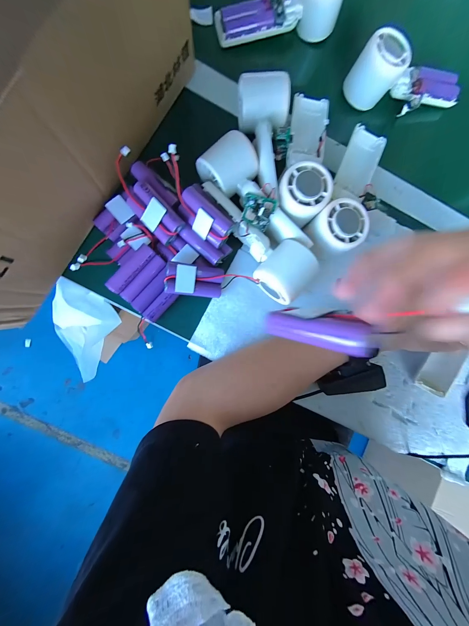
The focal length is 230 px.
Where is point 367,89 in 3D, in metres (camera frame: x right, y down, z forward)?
(0.175, -0.295, 0.300)

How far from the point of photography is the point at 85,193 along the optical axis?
234 millimetres

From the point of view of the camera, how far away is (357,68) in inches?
11.58

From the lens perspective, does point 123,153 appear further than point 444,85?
No

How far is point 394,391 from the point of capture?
0.300 metres

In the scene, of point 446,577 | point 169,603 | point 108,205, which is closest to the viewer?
point 169,603

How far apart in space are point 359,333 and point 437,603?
0.680ft

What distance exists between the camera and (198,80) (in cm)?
30.7

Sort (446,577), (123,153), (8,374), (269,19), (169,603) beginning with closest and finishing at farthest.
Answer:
(169,603) → (446,577) → (123,153) → (269,19) → (8,374)

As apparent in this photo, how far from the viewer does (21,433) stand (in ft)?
3.169

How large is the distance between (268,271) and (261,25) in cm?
33.8

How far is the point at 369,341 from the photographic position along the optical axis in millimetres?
116

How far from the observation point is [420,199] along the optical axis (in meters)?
0.322

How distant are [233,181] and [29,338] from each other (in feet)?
3.661

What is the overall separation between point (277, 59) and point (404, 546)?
2.013 ft

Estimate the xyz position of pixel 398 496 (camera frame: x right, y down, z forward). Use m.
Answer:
(0.161, 0.179, 0.222)

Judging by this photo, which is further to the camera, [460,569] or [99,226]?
[99,226]

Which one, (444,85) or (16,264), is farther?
(444,85)

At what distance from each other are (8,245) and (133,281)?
0.353 ft

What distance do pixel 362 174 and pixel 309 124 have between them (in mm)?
91

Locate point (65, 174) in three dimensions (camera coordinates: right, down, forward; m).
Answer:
(-0.151, -0.124, 0.204)

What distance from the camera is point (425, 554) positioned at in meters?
0.186

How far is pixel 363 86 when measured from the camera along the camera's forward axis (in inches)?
11.82
